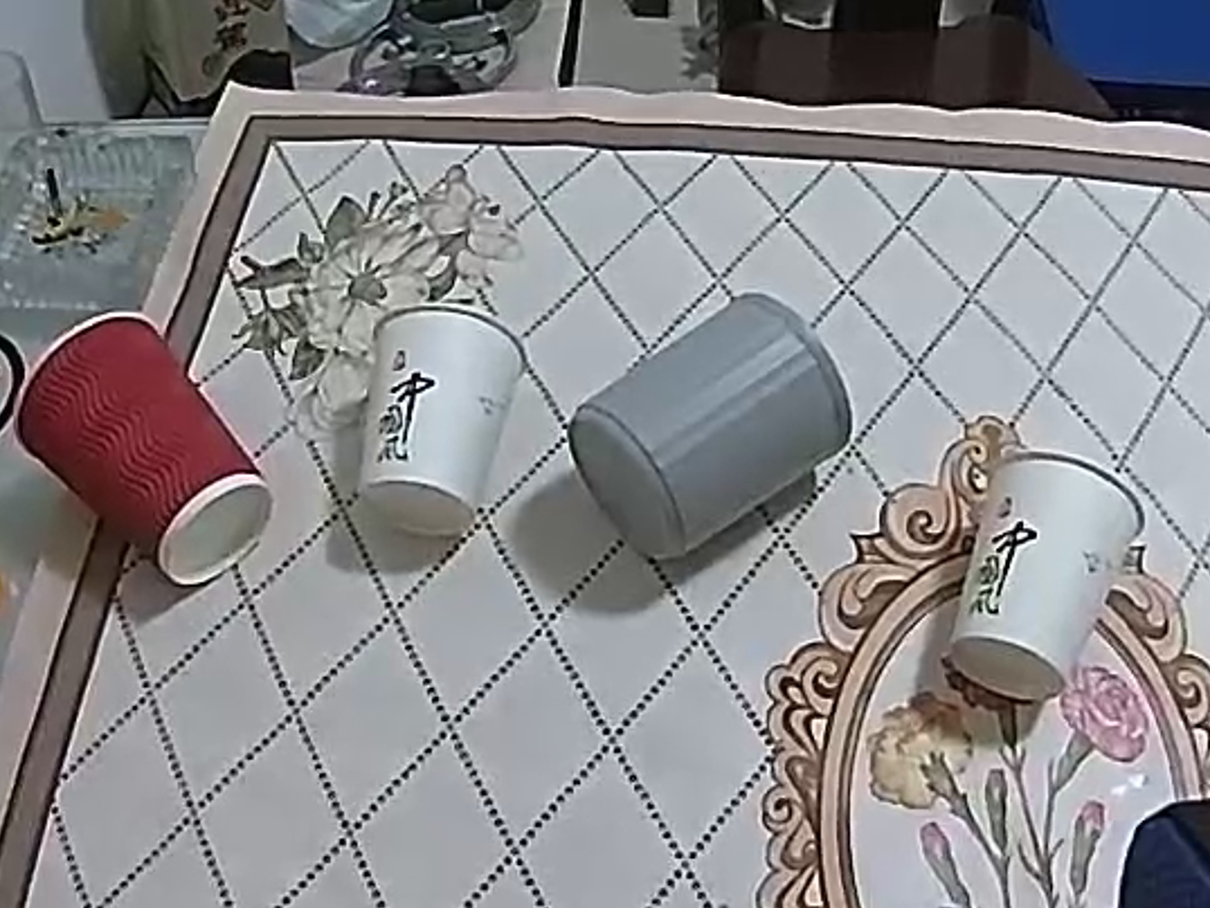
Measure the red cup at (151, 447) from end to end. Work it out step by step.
True size: about 13.0 cm
Endpoints: (49, 346), (248, 544)
Size in pixels = sqrt((248 - 49)^2 + (544 - 346)^2) = 281 px
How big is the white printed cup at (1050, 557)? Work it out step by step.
True size: about 10.7 cm
Endpoints: (1014, 702), (1076, 458)
Size in pixels = sqrt((1076 - 1014)^2 + (702 - 458)^2) = 252 px
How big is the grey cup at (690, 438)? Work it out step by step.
True size: about 11.9 cm
Endpoints: (599, 501), (824, 348)
Size in pixels = sqrt((824 - 599)^2 + (501 - 348)^2) = 272 px
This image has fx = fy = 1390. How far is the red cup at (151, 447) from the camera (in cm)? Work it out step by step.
Depth = focal length * true size / size in pixels = 1390 * 13.0 / 281 = 64.3 cm
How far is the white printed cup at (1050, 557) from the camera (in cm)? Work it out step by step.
Depth = focal length * true size / size in pixels = 1390 * 10.7 / 252 = 59.0 cm
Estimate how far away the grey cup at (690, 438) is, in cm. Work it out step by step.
Depth = focal length * true size / size in pixels = 1390 * 11.9 / 272 = 60.8 cm
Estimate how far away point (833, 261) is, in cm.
74.0
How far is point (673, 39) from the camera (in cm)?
205.9
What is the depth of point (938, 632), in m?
0.595
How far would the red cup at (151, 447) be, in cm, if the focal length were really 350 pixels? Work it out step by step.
Depth = focal length * true size / size in pixels = 350 * 13.0 / 281 = 16.2 cm
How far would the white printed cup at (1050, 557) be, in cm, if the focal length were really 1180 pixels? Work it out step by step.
Depth = focal length * true size / size in pixels = 1180 * 10.7 / 252 = 50.1 cm
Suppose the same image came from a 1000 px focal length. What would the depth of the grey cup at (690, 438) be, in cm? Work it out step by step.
Depth = focal length * true size / size in pixels = 1000 * 11.9 / 272 = 43.8 cm
